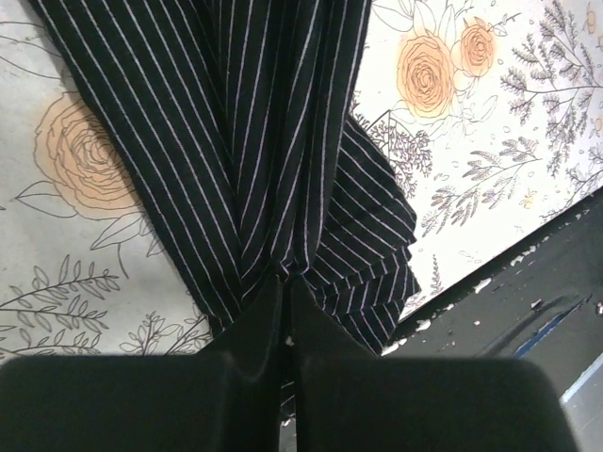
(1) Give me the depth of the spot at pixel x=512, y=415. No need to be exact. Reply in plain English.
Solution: I'd estimate 31 mm.
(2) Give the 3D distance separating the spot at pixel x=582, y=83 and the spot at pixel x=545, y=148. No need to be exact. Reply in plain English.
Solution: About 59 mm.
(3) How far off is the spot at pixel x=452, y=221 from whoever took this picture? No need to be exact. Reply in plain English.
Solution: Maybe 215 mm.
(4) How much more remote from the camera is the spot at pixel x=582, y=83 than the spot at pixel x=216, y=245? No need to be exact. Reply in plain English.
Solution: Roughly 125 mm.
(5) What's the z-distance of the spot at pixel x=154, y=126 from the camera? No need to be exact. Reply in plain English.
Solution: Roughly 131 mm.
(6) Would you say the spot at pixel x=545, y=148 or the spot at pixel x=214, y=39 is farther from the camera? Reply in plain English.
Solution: The spot at pixel x=545, y=148 is the more distant one.
